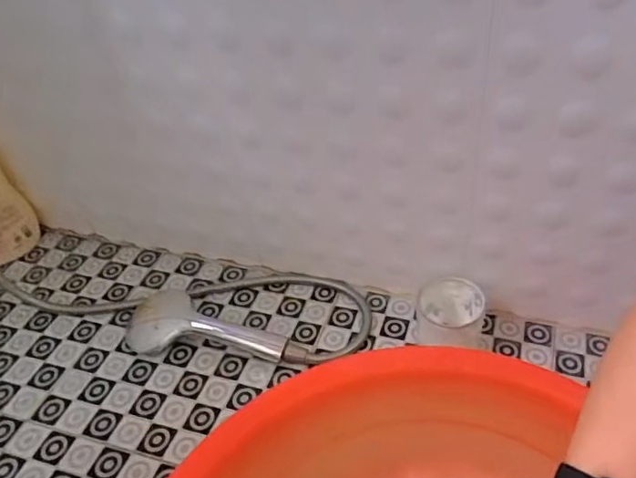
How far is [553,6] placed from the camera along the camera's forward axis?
1.291ft

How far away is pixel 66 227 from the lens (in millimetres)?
846

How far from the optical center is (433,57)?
45.3 centimetres

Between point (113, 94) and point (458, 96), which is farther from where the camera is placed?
point (113, 94)

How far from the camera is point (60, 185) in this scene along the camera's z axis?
2.495ft

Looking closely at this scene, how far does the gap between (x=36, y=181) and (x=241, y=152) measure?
340mm

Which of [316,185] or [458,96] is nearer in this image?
[458,96]

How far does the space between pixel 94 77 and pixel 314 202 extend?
0.909 feet

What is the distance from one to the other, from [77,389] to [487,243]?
1.719 feet

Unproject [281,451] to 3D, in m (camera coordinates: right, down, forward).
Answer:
(-0.032, 0.195, 0.476)

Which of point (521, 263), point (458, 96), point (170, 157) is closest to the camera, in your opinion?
point (458, 96)

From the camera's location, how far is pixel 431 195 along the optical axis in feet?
1.86

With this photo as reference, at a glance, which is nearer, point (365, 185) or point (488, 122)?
point (488, 122)

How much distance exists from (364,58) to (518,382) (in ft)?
1.07

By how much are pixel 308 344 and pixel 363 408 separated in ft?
0.60

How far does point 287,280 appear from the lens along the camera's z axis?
29.06 inches

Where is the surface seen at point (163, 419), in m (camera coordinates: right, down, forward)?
(-0.175, 0.209, 0.615)

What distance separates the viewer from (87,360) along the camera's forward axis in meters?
0.69

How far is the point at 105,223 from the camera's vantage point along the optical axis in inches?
31.16

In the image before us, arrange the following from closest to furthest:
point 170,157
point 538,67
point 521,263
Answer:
point 538,67 < point 521,263 < point 170,157

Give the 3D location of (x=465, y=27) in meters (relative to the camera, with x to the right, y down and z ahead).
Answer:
(0.126, -0.178, 0.429)

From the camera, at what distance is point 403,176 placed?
0.56m

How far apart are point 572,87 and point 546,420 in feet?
0.99
